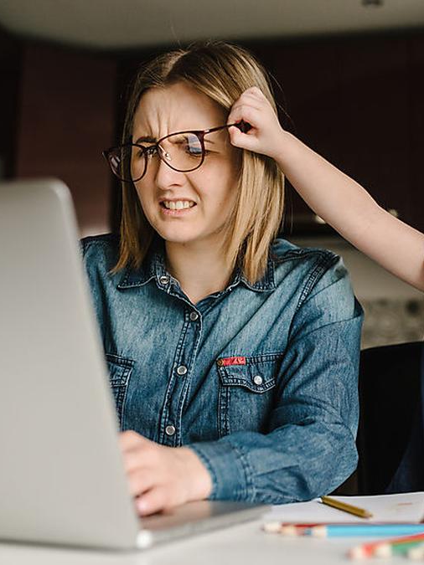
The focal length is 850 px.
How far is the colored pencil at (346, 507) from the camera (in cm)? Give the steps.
Opposite edges: (320, 498), (371, 516)
Physical span across the line of sight ~ 4.6 cm
Apparent span = sqrt((371 - 320)**2 + (516 - 498)**2) = 54 px
Distance from the camera = focal length * physical span / apparent span = 850 * 4.6 / 54 = 72.4 cm
